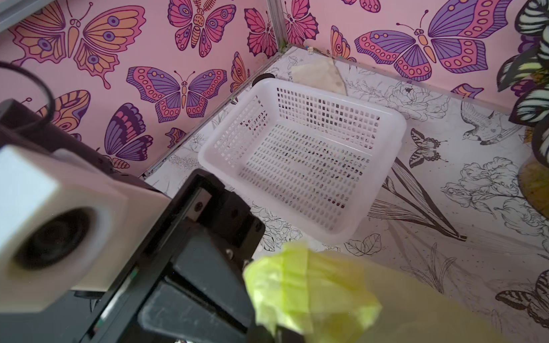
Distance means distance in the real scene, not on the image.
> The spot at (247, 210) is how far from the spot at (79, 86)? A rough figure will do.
They're about 597 millimetres apart.
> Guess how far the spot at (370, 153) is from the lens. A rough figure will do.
484 millimetres.
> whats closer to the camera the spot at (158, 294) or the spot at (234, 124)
The spot at (158, 294), it seems.
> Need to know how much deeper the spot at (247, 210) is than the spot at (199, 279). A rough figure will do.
The spot at (247, 210) is 63 millimetres farther back.
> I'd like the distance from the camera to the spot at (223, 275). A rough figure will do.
Estimated at 104 millimetres.
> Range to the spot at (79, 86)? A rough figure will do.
Roughly 517 millimetres.
